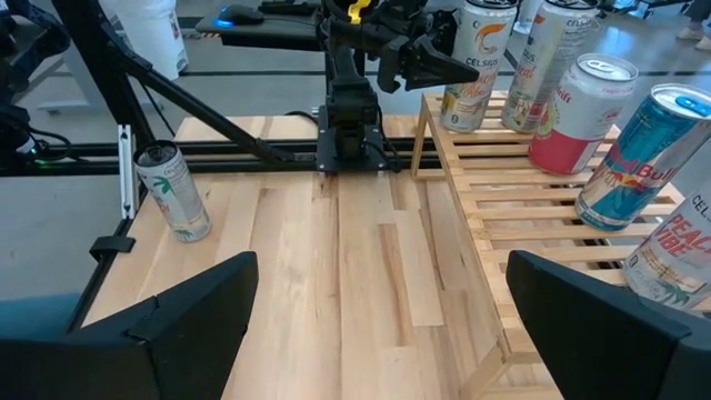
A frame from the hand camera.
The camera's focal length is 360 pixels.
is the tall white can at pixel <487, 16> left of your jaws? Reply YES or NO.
NO.
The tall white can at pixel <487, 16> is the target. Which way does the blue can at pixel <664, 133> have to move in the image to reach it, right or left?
Left.
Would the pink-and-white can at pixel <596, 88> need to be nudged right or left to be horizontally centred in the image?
Left.
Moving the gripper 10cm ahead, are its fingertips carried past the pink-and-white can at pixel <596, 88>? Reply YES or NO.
NO.
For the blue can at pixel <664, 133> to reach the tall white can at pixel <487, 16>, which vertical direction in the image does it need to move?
Up.
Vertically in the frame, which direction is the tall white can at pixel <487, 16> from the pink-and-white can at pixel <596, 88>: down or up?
Up.
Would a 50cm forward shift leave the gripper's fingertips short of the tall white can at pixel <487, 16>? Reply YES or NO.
NO.
